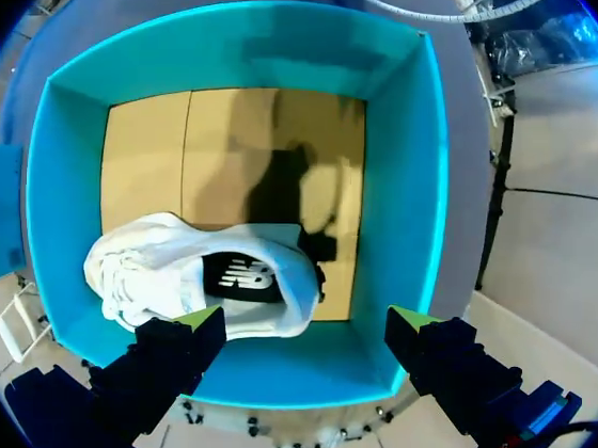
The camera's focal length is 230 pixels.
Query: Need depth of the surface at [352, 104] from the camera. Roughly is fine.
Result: 24 cm.
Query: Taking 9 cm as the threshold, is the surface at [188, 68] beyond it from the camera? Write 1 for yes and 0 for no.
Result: 1
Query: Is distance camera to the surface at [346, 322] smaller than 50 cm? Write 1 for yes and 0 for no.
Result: 1
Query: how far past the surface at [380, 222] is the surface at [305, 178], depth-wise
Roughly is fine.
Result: 4 cm.
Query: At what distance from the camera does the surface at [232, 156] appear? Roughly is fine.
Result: 24 cm.
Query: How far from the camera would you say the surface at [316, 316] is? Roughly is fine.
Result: 27 cm.
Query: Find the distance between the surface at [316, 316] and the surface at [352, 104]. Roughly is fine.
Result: 27 cm.
